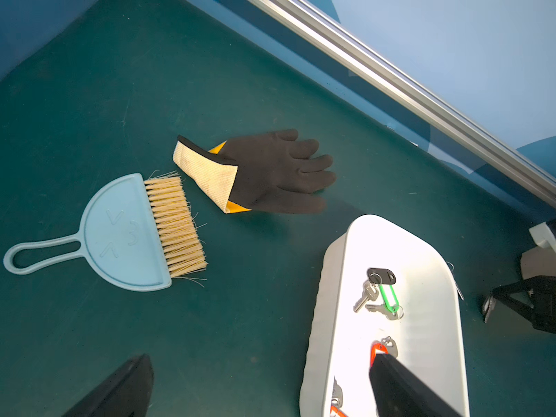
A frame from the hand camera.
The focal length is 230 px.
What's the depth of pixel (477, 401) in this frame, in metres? Pixel (477, 401) sits about 0.318 metres away.
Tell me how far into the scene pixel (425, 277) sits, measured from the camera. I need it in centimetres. 30.5 centimetres.
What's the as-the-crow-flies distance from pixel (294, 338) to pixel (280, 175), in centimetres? 17.9 centimetres or so.
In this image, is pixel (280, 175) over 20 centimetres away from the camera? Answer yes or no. Yes.
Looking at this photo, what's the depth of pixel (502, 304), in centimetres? Roughly 38.0 centimetres.
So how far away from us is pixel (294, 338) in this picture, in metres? 0.249 metres.
